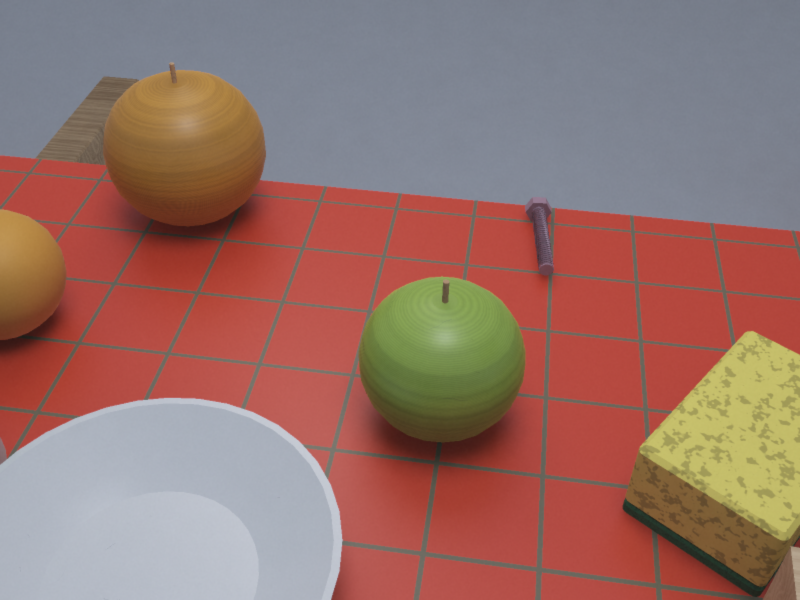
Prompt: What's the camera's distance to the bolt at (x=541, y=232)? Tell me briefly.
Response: The bolt at (x=541, y=232) sits 47.7cm from the camera.

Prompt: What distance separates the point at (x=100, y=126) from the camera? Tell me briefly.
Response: From the lens, the point at (x=100, y=126) is about 191.4cm away.

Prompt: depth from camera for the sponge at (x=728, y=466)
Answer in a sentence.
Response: In this image, the depth of the sponge at (x=728, y=466) is roughly 32.6cm.

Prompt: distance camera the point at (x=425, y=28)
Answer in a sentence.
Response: The distance from the camera to the point at (x=425, y=28) comes out to 275.3cm.

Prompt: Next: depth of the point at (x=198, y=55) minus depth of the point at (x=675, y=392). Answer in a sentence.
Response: The difference in camera distance, the point at (x=198, y=55) minus the point at (x=675, y=392), is 219.8cm.

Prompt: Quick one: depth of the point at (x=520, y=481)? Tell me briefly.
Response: The point at (x=520, y=481) sits 36.7cm from the camera.

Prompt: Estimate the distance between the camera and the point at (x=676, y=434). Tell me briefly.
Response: The point at (x=676, y=434) sits 33.7cm from the camera.

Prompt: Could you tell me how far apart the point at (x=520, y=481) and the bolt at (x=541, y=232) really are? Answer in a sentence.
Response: Between the point at (x=520, y=481) and the bolt at (x=541, y=232), the distance is 15.7cm.

